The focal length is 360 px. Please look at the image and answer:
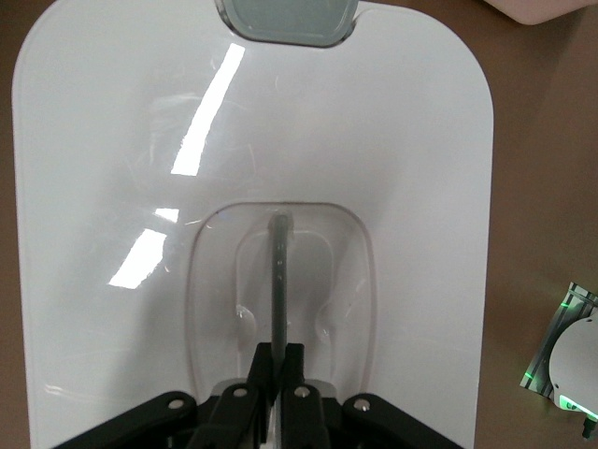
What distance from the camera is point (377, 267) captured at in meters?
0.202

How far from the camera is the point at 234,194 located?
0.616ft

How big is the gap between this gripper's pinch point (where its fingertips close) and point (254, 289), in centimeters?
4.4

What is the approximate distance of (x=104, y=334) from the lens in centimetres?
17.8

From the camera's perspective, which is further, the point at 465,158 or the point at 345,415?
the point at 465,158

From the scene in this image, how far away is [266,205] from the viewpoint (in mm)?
191

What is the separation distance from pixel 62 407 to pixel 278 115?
177 millimetres

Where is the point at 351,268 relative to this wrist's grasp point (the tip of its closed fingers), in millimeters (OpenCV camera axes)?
(38, -40, 37)

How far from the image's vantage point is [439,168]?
196mm

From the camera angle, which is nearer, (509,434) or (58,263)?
(58,263)

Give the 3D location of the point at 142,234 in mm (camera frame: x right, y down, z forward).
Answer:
(-80, 3, 180)

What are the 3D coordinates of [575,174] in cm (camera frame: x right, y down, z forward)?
(42.2, -8.4, 55.5)

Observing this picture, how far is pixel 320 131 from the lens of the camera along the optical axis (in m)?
0.188

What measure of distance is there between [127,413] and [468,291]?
0.180 meters

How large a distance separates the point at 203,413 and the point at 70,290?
10.4 centimetres

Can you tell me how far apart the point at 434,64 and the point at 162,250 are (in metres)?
0.170

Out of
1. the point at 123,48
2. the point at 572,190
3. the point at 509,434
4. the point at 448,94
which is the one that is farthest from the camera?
the point at 509,434

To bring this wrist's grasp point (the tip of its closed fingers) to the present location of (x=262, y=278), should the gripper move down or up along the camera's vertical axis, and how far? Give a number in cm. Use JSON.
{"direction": "up", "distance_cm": 3.6}

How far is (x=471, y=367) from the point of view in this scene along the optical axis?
0.209 metres

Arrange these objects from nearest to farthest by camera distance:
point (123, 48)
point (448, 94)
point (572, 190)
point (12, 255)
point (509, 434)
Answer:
point (123, 48) → point (448, 94) → point (12, 255) → point (572, 190) → point (509, 434)

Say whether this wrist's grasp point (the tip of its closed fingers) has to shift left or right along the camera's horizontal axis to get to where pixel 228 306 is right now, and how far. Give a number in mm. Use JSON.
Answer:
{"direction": "left", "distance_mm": 29}

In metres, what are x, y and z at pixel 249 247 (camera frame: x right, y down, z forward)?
(-0.028, 0.010, 0.191)

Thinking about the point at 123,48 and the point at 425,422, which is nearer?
the point at 123,48

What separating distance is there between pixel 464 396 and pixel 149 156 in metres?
0.218

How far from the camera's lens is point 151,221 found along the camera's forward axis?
7.13 inches

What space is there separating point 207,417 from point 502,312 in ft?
1.859

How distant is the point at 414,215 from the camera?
200 millimetres
